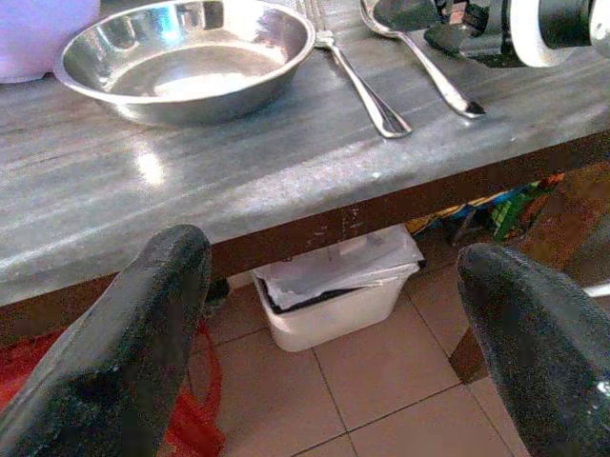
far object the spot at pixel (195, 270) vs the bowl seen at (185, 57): The bowl seen at (185, 57).
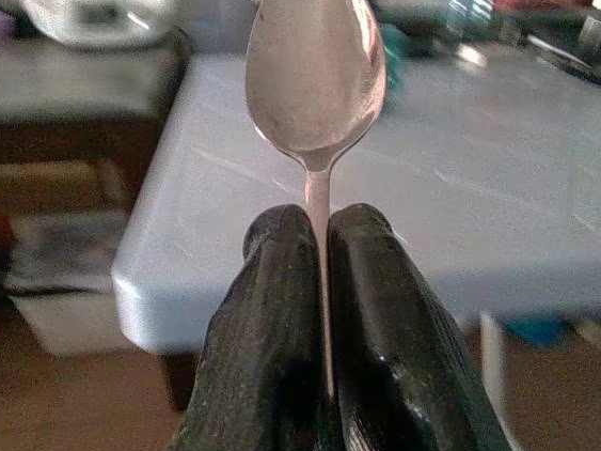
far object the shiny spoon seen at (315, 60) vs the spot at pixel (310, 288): The shiny spoon seen at (315, 60).
